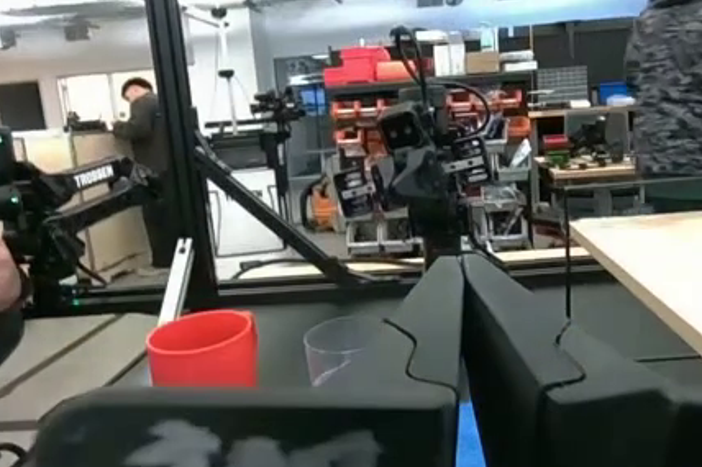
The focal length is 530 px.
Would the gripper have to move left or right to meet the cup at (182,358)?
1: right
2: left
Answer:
2: left
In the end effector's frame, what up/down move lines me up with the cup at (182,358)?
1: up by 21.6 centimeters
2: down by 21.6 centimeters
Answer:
2: down by 21.6 centimeters
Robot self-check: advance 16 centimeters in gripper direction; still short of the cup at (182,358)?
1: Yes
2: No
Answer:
1: Yes
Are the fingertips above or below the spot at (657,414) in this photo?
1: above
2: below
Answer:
1: above
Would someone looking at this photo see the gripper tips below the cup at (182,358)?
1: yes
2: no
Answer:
2: no
